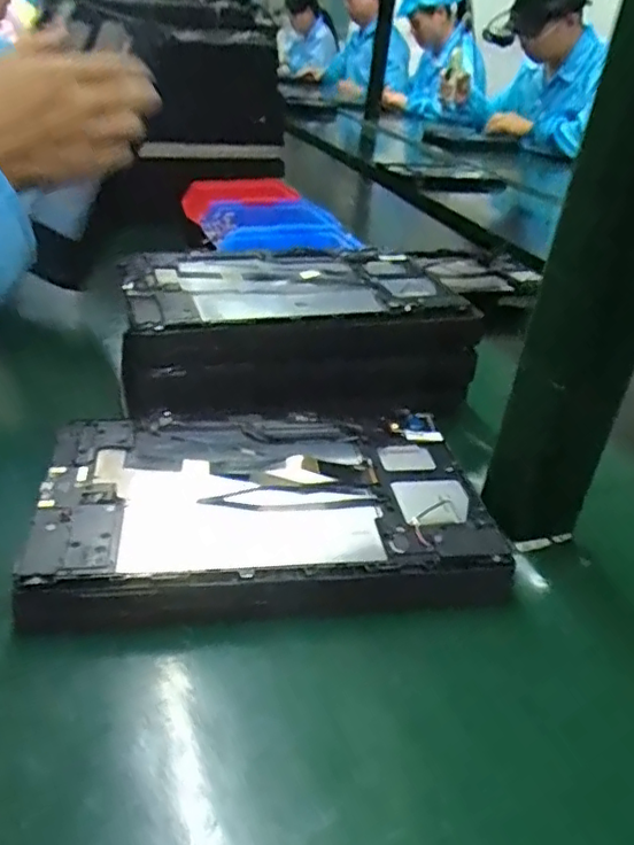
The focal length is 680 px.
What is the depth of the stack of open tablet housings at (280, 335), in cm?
51.7
